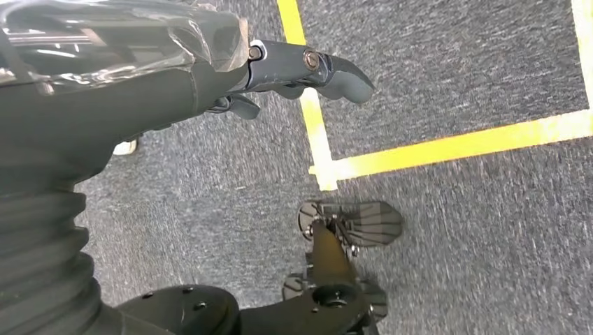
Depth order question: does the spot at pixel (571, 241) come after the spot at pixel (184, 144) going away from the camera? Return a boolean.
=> false
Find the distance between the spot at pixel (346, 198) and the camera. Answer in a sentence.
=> It's about 196 millimeters away.
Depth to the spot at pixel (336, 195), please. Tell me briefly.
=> Depth: 199 millimeters.
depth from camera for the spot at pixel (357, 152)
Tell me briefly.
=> 187 millimeters from the camera.
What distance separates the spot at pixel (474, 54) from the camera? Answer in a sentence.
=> The spot at pixel (474, 54) sits about 151 millimeters away.
